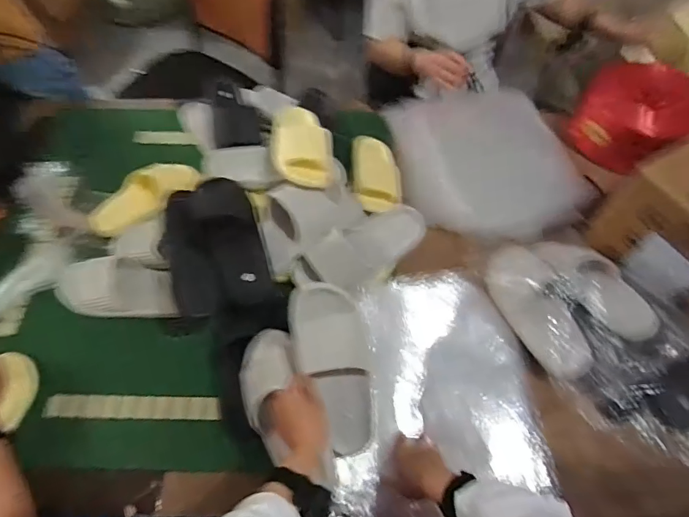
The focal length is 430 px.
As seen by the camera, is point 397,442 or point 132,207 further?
point 132,207

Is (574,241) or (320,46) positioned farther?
(320,46)

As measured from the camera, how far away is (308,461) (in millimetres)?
538

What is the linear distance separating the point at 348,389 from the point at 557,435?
1.296 ft

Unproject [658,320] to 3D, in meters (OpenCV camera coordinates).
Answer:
(0.550, 0.111, 0.730)

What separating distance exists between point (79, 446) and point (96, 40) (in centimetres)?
185.3

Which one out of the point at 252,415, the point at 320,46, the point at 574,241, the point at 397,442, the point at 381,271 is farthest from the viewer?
the point at 320,46

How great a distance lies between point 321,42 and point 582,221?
149.0cm

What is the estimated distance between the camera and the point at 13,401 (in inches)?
27.84

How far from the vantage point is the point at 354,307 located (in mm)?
637

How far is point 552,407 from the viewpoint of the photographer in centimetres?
72.1

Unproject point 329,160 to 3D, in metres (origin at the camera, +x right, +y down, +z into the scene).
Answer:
(-0.028, -0.184, 0.848)

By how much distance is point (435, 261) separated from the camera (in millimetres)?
890

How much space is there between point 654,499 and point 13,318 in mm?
1175

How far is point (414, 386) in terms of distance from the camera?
2.441ft

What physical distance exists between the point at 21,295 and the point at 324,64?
61.26 inches

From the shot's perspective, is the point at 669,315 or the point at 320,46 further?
the point at 320,46

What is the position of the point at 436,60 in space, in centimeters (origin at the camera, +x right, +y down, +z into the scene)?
(22.3, -46.7, 107.1)

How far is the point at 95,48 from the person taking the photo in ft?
6.384

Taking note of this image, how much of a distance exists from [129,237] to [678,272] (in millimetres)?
982

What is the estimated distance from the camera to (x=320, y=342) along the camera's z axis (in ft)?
2.040

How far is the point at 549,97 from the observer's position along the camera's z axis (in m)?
1.331

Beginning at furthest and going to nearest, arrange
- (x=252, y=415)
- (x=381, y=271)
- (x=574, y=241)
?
(x=574, y=241) → (x=381, y=271) → (x=252, y=415)
